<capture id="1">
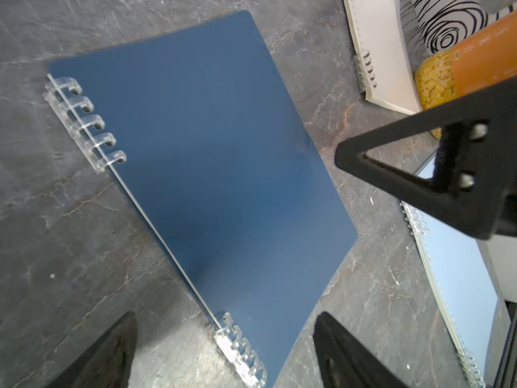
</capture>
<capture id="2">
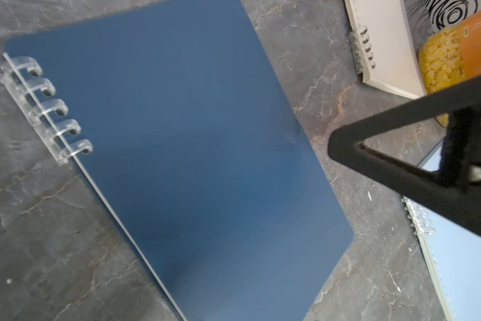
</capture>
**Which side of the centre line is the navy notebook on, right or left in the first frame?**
left

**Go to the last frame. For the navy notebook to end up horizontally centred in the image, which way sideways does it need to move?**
right

